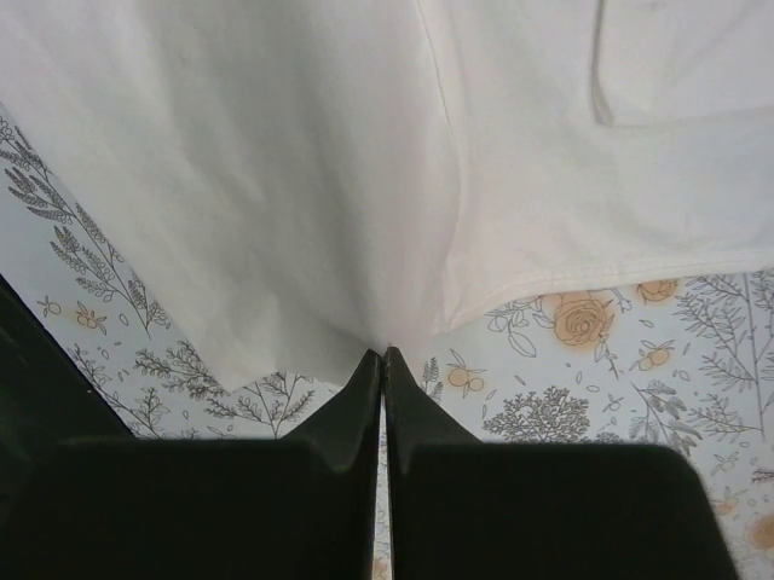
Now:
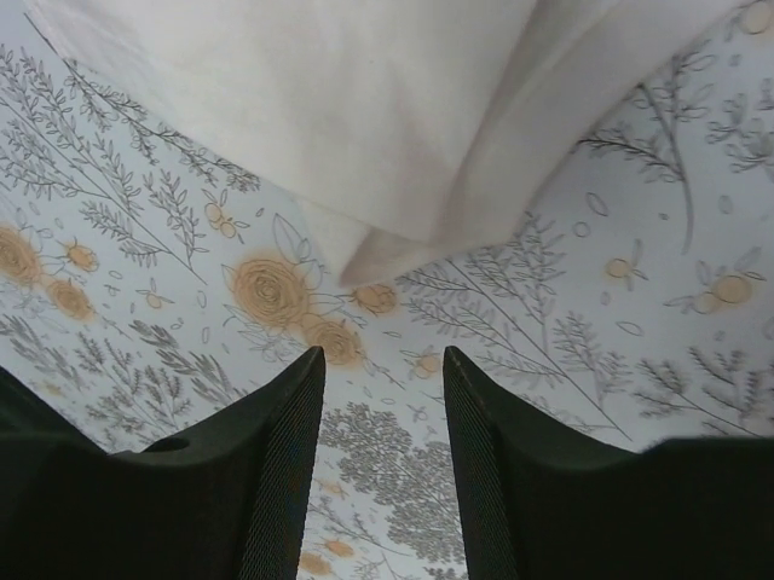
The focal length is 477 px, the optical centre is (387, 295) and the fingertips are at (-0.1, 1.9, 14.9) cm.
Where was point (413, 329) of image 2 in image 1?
[668, 321]
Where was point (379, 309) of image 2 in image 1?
[652, 297]
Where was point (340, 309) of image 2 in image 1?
[615, 289]
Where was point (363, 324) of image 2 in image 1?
[626, 308]
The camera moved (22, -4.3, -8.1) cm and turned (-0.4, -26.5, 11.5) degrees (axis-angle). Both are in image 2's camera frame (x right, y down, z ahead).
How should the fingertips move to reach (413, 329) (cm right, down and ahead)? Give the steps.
In image 1: (668, 321)
Lens distortion: small
With the camera's turn undone = (668, 321) rotated by (0.4, 26.5, -11.5) degrees = (1119, 211)
Parallax in x = 1119 - 413 = 706 px
Pixels from centre = 1119 - 387 = 732 px
Depth = (focal length · move right - pixels from centre · move ahead) / parallax = (477 · 22 - 732 · (-8.1)) / 706 = (10494 - (-5929.2)) / 706 = 16423.2 / 706 = 23.3 cm
Right of the camera = (x - centre x) · depth / focal length = (413 - 387) · 23.3 / 477 = 1.3 cm
Down from the camera = (y - centre y) · depth / focal length = (329 - 295) · 23.3 / 477 = 1.7 cm
From the fingertips = (right, down, depth) - fingertips = (1.3, 1.7, 23.3) - (-0.1, 1.9, 14.9) = (1.4, -0.2, 8.4) cm
Would closing now pinch that exact spot? no
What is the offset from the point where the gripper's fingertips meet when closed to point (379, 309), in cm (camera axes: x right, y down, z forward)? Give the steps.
In image 1: (652, 297)
Lens distortion: small
With the camera's turn undone = (652, 297) rotated by (0.4, 26.5, -11.5) degrees = (1071, 182)
Parallax in x = 1071 - 379 = 692 px
Pixels from centre = 1071 - 387 = 684 px
Depth = (focal length · move right - pixels from centre · move ahead) / parallax = (477 · 22 - 684 · (-8.1)) / 692 = (10494 - (-5540.4)) / 692 = 16034.4 / 692 = 23.2 cm
Right of the camera = (x - centre x) · depth / focal length = (379 - 387) · 23.2 / 477 = -0.4 cm
Down from the camera = (y - centre y) · depth / focal length = (309 - 295) · 23.2 / 477 = 0.7 cm
From the fingertips = (right, down, depth) - fingertips = (-0.4, 0.7, 23.2) - (-0.1, 1.9, 14.9) = (-0.3, -1.2, 8.3) cm
Would closing now pinch that exact spot? no
